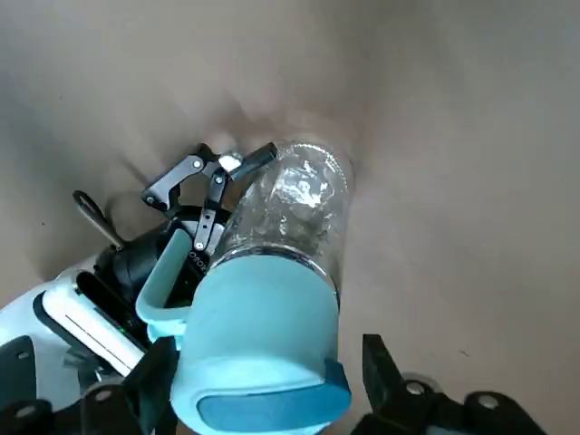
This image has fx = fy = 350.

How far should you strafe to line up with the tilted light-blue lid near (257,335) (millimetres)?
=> 2 mm left
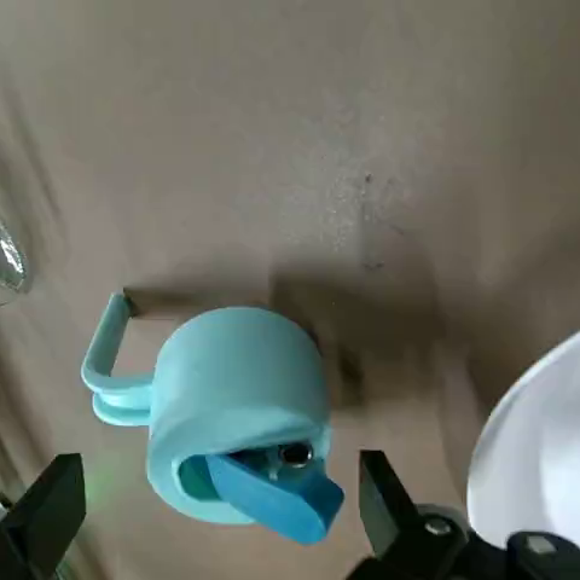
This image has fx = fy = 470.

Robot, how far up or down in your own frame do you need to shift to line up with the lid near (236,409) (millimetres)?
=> 22 mm up
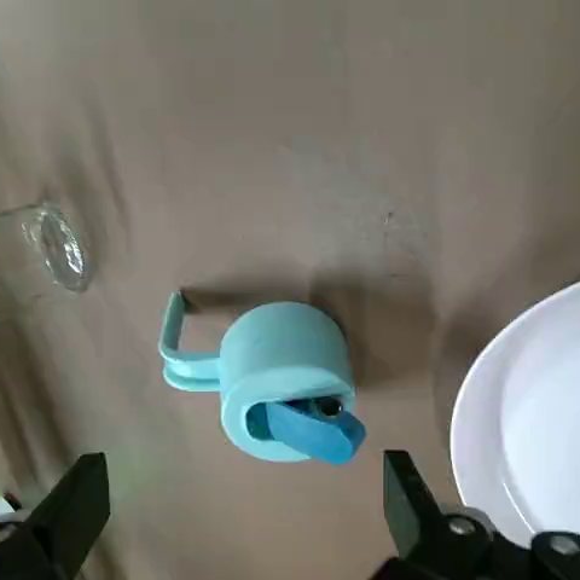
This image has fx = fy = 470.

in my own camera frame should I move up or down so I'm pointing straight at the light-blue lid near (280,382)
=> up
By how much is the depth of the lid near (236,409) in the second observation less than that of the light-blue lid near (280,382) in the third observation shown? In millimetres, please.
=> 57 mm
